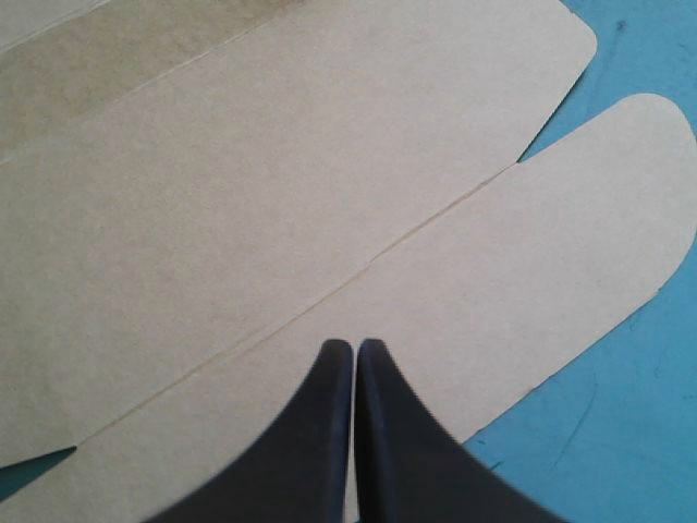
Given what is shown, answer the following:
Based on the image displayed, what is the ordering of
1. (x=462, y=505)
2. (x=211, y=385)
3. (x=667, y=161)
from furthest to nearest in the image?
(x=667, y=161)
(x=211, y=385)
(x=462, y=505)

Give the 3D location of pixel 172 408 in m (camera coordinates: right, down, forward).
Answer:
(-0.084, 0.083, 0.262)

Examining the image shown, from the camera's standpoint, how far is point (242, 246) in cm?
29.7

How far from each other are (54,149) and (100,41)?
87mm

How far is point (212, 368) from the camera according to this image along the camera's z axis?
26.9 centimetres

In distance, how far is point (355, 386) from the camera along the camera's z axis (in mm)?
100

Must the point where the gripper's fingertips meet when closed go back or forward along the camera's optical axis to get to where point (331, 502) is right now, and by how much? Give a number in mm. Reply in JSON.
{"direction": "back", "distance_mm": 60}

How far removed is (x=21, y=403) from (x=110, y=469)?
0.057m

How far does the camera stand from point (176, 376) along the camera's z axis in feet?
0.879

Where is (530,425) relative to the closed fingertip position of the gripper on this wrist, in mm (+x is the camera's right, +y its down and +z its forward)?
(84, 56, 131)

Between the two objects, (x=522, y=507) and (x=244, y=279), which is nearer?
(x=522, y=507)

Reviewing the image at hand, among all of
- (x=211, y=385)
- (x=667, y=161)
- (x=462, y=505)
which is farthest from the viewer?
(x=667, y=161)

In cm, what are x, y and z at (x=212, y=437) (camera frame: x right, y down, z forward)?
(-6.3, 9.5, 25.5)

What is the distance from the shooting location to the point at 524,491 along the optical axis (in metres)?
0.242

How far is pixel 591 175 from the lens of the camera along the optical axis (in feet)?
1.013

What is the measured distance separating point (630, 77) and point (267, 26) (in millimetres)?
235

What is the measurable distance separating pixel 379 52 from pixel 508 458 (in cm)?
25.1

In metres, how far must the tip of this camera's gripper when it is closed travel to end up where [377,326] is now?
0.154

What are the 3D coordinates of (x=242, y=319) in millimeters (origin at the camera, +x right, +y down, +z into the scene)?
(-54, 43, 279)

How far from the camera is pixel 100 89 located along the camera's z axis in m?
0.346

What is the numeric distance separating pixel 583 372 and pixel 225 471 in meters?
0.235

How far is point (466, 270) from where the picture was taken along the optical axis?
0.287 meters

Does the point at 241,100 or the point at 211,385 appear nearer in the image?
the point at 211,385

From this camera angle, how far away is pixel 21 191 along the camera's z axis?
31.6cm

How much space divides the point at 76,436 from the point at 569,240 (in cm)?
26.7

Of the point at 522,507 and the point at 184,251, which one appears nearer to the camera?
the point at 522,507

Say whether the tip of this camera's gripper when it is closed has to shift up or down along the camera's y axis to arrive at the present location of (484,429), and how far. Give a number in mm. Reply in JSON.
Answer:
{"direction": "down", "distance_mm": 59}
